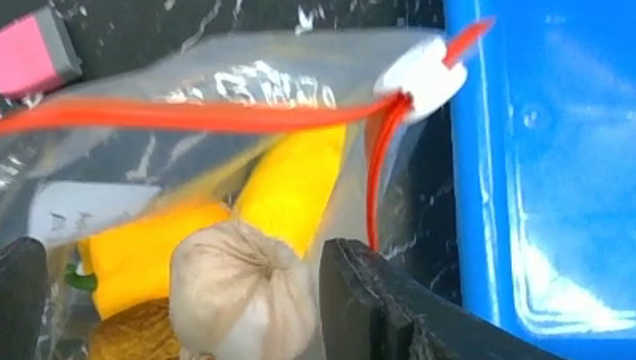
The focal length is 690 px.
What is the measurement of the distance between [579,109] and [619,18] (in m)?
0.06

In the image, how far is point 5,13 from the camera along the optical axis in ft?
1.39

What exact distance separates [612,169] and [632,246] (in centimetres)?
4.1

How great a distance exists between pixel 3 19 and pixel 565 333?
380 mm

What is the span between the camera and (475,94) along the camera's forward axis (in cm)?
28.1

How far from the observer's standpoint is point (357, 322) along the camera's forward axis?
116mm

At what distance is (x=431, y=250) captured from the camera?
395 millimetres

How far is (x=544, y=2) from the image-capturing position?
40.5 cm

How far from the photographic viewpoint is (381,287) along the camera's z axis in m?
0.11

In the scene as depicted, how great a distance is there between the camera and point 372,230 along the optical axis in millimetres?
374

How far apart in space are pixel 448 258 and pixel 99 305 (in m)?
0.19

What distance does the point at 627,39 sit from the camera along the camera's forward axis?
0.40 m

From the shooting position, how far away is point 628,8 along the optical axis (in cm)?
40.3

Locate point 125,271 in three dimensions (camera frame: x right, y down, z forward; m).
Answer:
(-0.085, 0.040, 0.296)

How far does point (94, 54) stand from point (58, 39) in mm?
26

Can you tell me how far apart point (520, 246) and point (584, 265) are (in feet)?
0.11

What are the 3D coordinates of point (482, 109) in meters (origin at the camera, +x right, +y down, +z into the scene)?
(0.062, -0.028, 0.280)

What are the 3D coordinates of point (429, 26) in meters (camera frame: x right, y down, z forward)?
(0.062, -0.088, 0.409)
